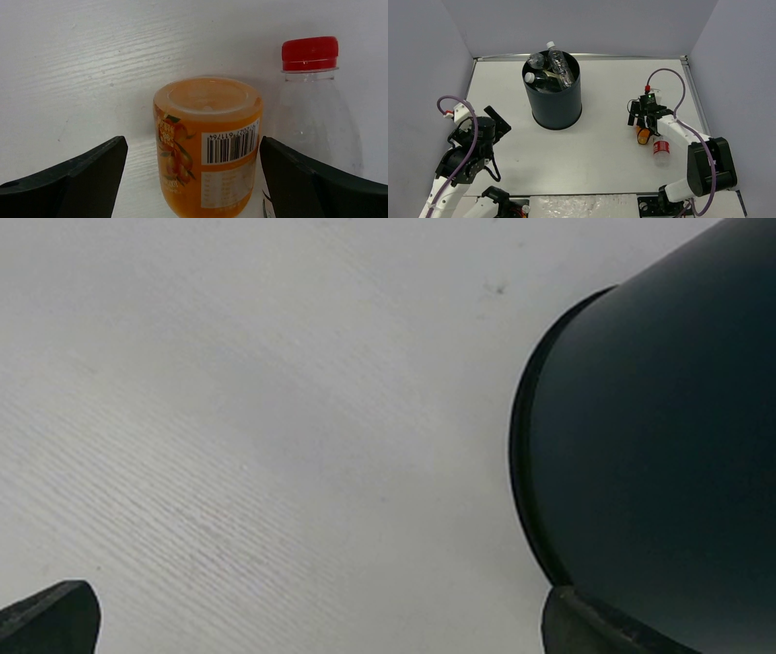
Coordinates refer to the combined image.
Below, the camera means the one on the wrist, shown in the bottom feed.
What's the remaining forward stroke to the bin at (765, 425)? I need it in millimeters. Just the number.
112
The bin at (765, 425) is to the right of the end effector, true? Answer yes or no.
Yes.
